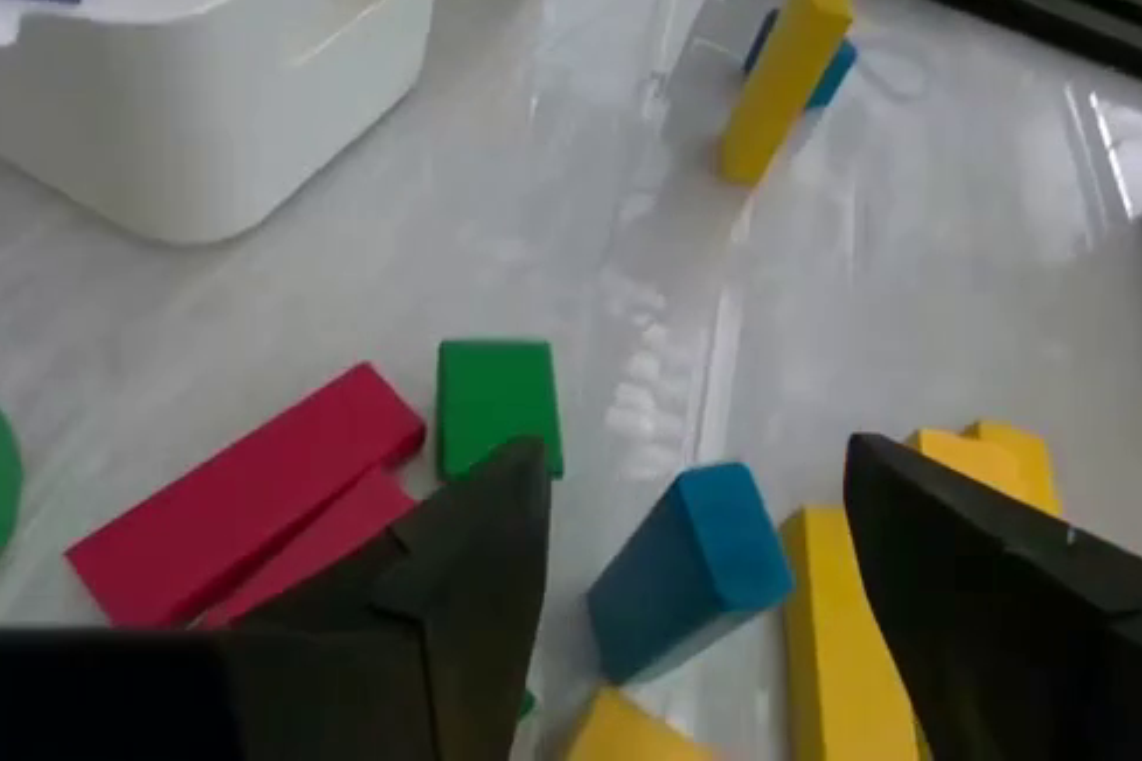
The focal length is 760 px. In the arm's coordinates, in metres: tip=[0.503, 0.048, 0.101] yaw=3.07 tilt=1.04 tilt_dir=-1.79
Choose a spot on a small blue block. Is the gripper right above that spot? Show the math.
Small blue block: pixel (690, 556)
Where the gripper would land: (557, 654)
Offset right in the picture ≈ 0.009 m
Offset up in the picture ≈ -0.001 m
Picture right, in the arm's axes = (cos(yaw), sin(yaw)) = (cos(3.07), sin(3.07)) = (-0.997, 0.072)
Picture up, in the arm's axes = (-sin(yaw), cos(yaw)) = (-0.072, -0.997)
Move = offset right × picture right + offset up × picture up = 0.009 × (-0.997, 0.072) + (-0.001) × (-0.072, -0.997) = (-0.009, 0.002) m
Target = tip + move = (0.503, 0.048) + (-0.009, 0.002) = (0.494, 0.050) m
Length of the move = √((-0.009)² + 0.002²) = 0.009 m
Lined up (within 0.02 m)? 0.009 < 0.02, so yes
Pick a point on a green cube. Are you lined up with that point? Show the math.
Green cube: pixel (496, 402)
Where the gripper would land: (557, 654)
Offset right in the picture ≈ -0.024 m
Offset up in the picture ≈ 0.053 m
Picture right, in the arm's axes = (cos(yaw), sin(yaw)) = (cos(3.07), sin(3.07)) = (-0.997, 0.072)
Picture up, in the arm's axes = (-sin(yaw), cos(yaw)) = (-0.072, -0.997)
Move = offset right × picture right + offset up × picture up = -0.024 × (-0.997, 0.072) + 0.053 × (-0.072, -0.997) = (0.020, -0.055) m
Target = tip + move = (0.503, 0.048) + (0.020, -0.055) = (0.523, -0.007) m
Length of the move = √(0.020² + (-0.055)²) = 0.059 m
Lined up (within 0.02 m)? 0.059 ≥ 0.02, so no
